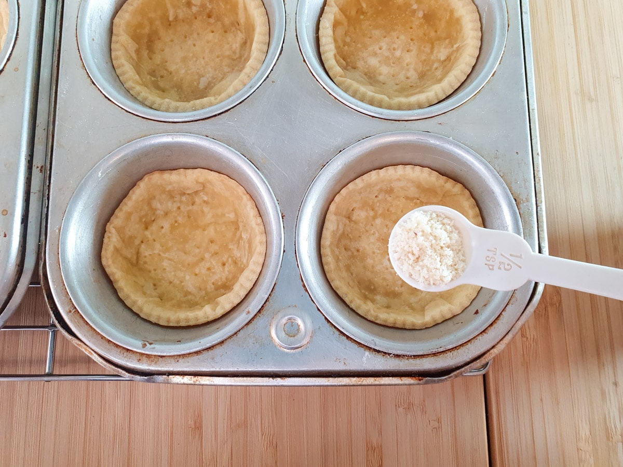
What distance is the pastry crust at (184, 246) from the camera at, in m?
approx. 0.186 m
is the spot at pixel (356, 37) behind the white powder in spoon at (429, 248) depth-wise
yes
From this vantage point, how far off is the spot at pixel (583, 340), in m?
approx. 0.192 m
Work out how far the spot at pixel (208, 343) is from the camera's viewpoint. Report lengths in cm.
approx. 16.0 cm
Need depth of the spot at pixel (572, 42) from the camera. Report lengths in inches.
approx. 8.2 in
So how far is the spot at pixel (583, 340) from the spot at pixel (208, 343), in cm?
approx. 12.4 cm
